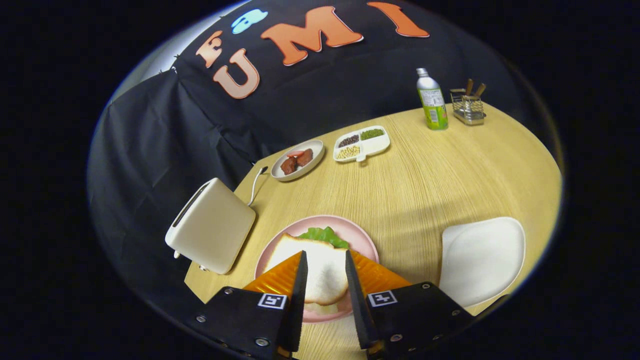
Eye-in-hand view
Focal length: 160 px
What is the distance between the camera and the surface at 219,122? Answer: About 35.1 inches.
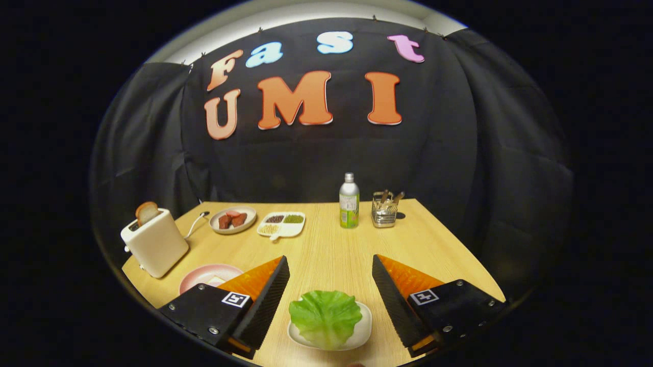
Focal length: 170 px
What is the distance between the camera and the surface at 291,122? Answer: About 28.4 inches.
